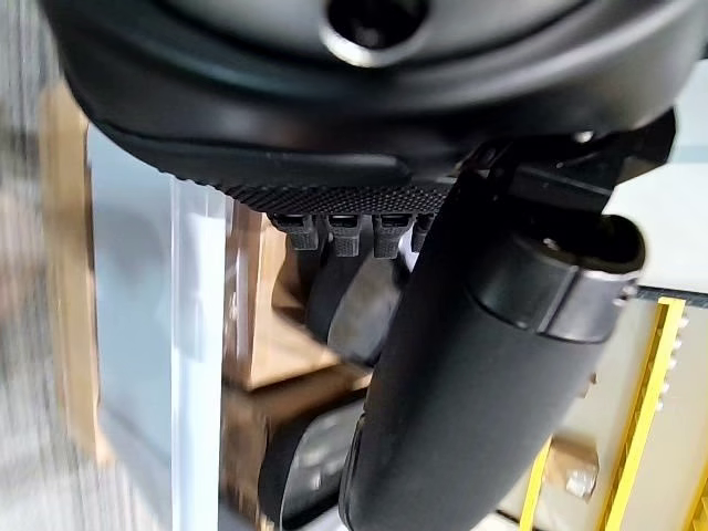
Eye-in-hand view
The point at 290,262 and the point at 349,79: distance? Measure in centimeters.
31.4 centimetres.

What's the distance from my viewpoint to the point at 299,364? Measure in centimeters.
39.7 centimetres.

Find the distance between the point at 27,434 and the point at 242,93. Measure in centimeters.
70.7 centimetres.

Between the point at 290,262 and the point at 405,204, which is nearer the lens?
The point at 405,204.

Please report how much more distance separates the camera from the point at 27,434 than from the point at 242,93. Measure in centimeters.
43.7 centimetres.

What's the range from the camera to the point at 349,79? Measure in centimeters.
4.6 centimetres.

